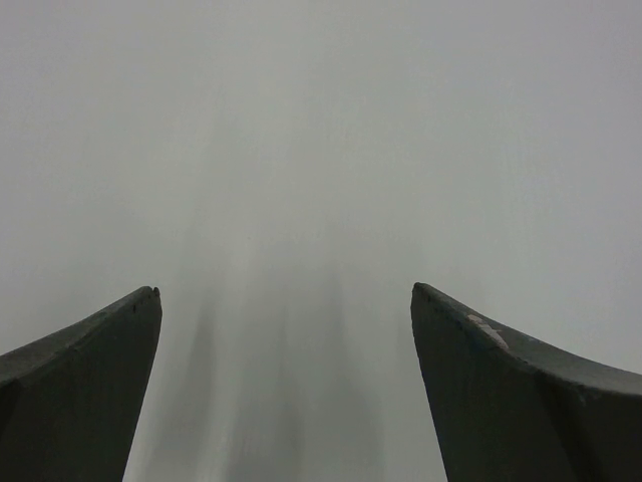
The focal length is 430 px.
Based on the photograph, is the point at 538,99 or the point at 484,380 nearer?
the point at 484,380

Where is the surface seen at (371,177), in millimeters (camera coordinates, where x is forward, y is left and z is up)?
(247, -28, 36)

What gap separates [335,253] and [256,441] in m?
0.095

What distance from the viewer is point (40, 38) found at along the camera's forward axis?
275mm

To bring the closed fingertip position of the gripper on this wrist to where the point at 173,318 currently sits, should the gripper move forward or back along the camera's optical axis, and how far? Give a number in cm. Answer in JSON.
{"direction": "forward", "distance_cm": 5.0}

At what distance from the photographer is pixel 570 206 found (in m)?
0.250

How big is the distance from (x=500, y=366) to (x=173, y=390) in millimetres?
144

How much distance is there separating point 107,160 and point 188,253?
7.8 cm

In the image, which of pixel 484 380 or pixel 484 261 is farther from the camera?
pixel 484 261

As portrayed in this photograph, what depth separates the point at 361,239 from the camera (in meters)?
0.228

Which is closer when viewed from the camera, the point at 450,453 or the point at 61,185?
the point at 450,453

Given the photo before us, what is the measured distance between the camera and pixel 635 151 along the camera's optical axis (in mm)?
274

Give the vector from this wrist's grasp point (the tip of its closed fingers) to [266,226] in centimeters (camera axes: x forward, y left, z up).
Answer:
(7.8, 1.6, 2.7)

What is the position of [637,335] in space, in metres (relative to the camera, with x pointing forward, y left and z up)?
(0.217, -0.151, -0.045)

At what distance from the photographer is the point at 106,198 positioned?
8.87 inches

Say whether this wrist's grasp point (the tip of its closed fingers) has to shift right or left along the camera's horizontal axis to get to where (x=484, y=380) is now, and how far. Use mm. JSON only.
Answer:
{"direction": "right", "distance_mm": 48}

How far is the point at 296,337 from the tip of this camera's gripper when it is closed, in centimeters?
5.8

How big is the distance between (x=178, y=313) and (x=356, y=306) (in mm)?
85

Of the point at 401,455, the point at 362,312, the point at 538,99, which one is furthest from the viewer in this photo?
the point at 538,99

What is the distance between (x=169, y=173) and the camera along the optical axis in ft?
0.775

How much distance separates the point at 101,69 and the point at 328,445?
0.257m

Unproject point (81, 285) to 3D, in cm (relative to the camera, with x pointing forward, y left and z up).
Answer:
(20.2, 11.6, -2.2)

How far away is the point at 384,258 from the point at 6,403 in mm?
181

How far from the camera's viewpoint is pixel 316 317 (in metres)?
0.206

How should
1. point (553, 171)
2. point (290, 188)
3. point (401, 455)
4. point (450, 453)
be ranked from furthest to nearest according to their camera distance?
point (553, 171), point (290, 188), point (401, 455), point (450, 453)

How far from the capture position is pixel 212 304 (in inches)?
8.03

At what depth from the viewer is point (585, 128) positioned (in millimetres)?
280
